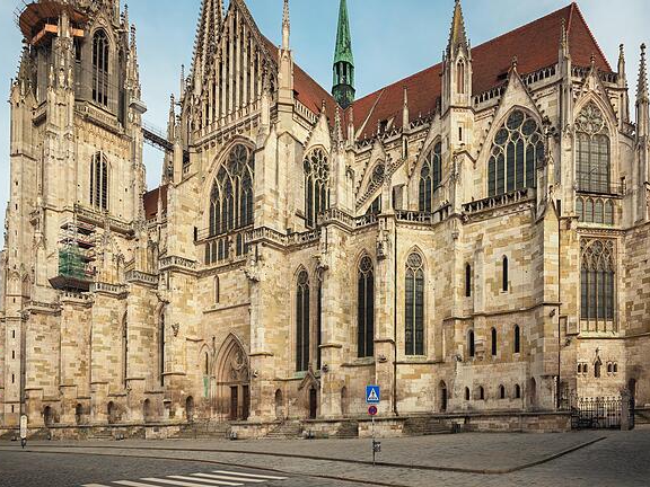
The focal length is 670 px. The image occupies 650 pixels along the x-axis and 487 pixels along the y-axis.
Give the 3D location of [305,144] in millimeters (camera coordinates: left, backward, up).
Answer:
(1166, -39202, 5802)

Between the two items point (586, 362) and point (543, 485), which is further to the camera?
point (586, 362)

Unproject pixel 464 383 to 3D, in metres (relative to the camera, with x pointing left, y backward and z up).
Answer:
(-6.21, -29.92, -6.27)

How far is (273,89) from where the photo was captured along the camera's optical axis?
1516 inches

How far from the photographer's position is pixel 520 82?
3333 centimetres

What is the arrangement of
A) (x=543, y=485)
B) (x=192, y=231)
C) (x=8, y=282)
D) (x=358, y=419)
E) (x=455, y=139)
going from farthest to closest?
(x=8, y=282) > (x=192, y=231) > (x=455, y=139) > (x=358, y=419) > (x=543, y=485)

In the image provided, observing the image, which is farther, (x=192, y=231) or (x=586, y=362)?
(x=192, y=231)

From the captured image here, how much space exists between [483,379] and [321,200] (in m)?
15.3

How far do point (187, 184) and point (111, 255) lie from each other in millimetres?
10016

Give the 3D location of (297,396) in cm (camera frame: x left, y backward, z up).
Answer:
(143, -3432, -787)

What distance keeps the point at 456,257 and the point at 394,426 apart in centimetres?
846

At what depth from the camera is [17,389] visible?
163ft

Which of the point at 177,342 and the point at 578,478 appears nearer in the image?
the point at 578,478

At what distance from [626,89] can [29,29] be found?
48602 millimetres

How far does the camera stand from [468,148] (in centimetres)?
3425

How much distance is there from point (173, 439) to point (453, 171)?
20.2 metres

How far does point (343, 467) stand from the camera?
57.7ft

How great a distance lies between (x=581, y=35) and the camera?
35804 mm

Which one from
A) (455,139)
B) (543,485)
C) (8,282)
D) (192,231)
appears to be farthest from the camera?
(8,282)

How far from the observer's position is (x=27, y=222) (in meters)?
53.6

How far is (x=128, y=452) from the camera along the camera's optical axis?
25623 millimetres

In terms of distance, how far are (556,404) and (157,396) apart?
955 inches

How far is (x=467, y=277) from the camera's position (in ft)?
102
